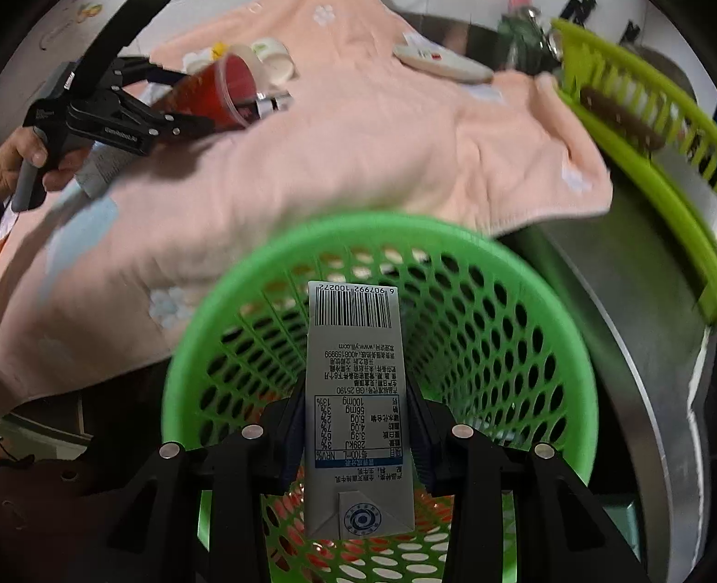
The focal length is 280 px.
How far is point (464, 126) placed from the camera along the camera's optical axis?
0.203 m

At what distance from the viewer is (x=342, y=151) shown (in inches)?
7.11

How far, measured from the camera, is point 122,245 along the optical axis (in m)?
0.144

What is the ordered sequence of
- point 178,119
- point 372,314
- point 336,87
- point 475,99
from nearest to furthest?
point 372,314
point 178,119
point 336,87
point 475,99

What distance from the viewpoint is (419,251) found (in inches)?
8.32

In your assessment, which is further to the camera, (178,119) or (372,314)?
(178,119)

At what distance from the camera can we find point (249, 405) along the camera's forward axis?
207mm

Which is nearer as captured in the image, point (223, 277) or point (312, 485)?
point (312, 485)

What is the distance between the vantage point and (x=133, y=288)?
15.9cm

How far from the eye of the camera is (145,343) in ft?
0.623

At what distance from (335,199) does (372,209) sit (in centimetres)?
3.1

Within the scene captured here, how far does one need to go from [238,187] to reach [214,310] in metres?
0.081

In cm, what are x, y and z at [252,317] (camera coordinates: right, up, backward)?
(-7.5, -1.8, -19.1)

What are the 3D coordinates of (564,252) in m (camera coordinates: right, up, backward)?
(0.141, 0.029, -0.155)

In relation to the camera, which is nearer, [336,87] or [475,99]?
[336,87]

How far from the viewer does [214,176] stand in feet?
0.564

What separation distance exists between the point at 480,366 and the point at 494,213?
143 mm

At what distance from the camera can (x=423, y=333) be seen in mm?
287

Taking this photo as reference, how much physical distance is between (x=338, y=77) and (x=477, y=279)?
310 millimetres

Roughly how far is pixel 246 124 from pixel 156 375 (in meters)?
0.269

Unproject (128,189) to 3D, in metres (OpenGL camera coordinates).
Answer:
(-0.205, 0.096, -0.180)

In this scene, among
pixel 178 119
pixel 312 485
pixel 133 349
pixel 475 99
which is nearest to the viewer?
pixel 312 485

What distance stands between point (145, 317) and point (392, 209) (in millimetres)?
213
